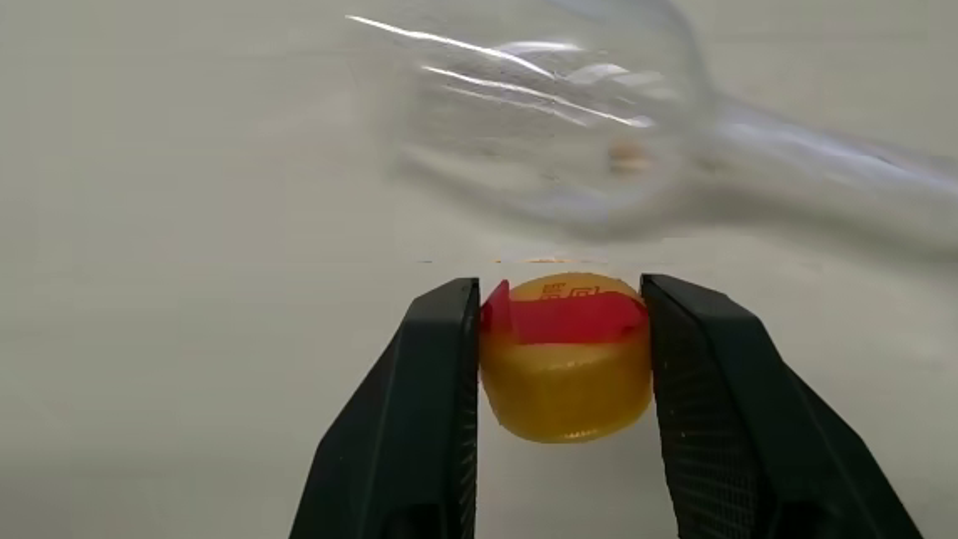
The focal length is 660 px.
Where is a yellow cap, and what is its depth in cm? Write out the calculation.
Position in the image: (565, 379)
Edge pixels: (562, 273), (569, 442)
Span in the image = √((569 - 562)² + (442 - 273)²) = 169 px
True span ≈ 2.4 cm
Distance = focal length · true span / span in the image = 660 · 2.4 / 169 = 9.4 cm
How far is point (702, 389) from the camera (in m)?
0.073
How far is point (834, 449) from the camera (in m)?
0.062
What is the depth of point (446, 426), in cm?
6.4
